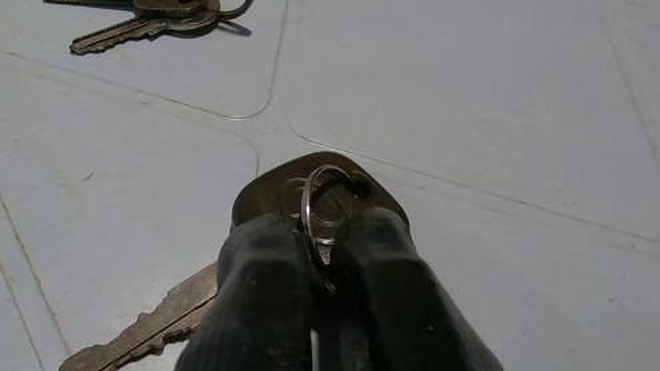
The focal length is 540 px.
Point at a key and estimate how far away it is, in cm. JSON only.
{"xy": [140, 27], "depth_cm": 16.1}
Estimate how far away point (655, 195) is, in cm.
14.3
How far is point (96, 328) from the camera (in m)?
0.105
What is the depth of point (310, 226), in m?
0.110
